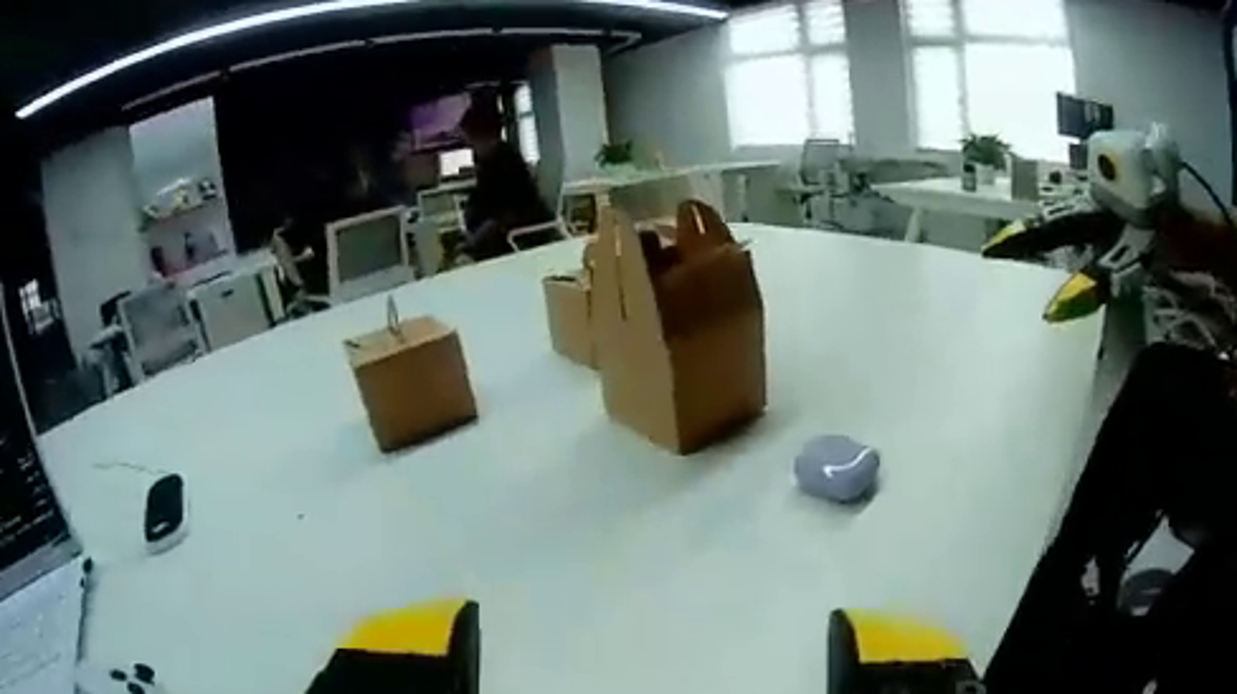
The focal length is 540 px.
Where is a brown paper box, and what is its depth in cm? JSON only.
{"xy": [678, 312], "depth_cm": 34.7}
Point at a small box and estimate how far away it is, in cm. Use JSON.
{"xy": [411, 376], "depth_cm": 42.1}
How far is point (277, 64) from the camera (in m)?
3.528
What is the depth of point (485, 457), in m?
0.405
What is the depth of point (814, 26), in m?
4.254
